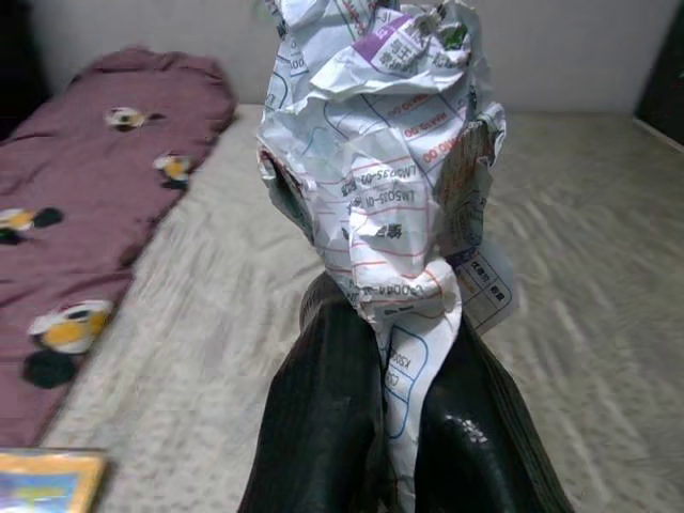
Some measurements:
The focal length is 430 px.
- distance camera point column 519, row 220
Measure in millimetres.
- 796 millimetres.
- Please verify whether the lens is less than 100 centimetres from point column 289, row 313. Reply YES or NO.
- YES.
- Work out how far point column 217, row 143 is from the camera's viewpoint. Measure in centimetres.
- 102.9 centimetres.
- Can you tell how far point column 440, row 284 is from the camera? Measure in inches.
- 2.4 inches.
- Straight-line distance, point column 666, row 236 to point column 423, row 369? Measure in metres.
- 0.910 metres.
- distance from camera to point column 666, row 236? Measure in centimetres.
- 76.9 centimetres.
